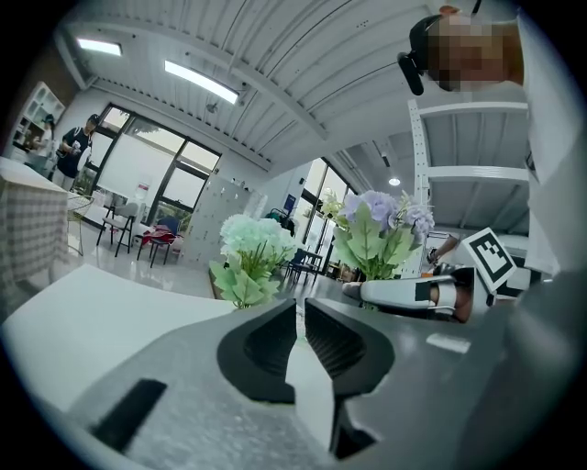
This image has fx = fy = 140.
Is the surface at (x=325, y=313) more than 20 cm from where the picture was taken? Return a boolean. False
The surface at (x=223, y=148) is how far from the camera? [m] 2.718 m
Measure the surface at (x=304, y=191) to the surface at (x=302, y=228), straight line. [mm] 1109 mm
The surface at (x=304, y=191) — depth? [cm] 405.1 cm
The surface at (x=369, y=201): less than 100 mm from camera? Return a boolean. False
